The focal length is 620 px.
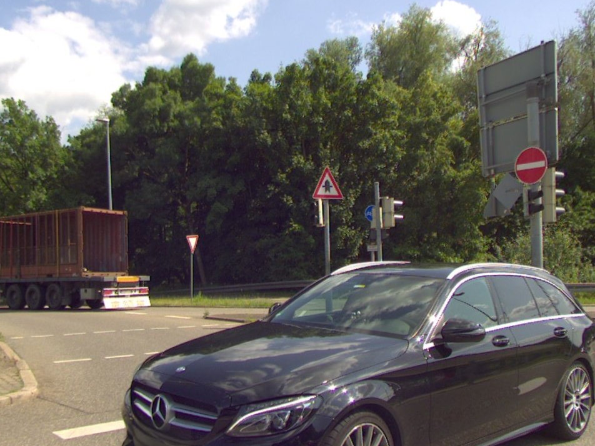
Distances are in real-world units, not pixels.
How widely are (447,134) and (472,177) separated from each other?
22.3ft

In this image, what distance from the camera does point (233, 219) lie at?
116ft

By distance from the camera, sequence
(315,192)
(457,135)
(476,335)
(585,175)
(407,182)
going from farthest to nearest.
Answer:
(585,175), (407,182), (457,135), (315,192), (476,335)

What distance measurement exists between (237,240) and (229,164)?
14.6ft

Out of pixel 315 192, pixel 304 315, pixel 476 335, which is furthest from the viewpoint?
pixel 315 192

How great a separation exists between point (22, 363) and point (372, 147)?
2473 cm

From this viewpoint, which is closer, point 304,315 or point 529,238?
point 304,315

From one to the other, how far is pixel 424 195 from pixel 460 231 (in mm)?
2378

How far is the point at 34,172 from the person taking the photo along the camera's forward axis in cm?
3137

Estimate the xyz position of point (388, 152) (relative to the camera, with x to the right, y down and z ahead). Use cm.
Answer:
(429, -326, 3093)

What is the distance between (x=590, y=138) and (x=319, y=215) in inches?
889

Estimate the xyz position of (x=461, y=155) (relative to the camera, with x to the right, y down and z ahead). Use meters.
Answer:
(7.93, -3.11, 31.80)

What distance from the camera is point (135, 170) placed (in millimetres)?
36612

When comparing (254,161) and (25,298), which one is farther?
(254,161)

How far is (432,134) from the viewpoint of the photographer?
31.3 metres

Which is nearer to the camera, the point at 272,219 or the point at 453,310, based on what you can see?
the point at 453,310

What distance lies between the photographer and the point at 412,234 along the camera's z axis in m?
37.0

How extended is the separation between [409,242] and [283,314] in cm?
3227

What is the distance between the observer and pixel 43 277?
23741mm

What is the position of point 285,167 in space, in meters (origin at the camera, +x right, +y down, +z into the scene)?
(-0.63, -2.59, 30.27)

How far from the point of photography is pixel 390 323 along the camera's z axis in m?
5.58

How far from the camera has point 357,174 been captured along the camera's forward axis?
30.2m

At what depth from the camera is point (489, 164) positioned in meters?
14.7
